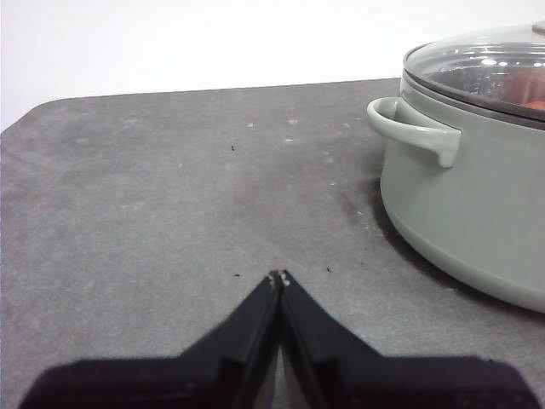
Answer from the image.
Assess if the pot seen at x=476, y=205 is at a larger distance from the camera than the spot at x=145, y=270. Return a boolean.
False

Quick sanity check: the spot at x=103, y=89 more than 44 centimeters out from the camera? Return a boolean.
True

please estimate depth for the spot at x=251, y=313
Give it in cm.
9.8

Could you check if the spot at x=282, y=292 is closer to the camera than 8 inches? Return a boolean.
True

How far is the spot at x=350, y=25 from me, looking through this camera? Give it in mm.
734

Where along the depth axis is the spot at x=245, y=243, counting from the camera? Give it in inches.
13.6

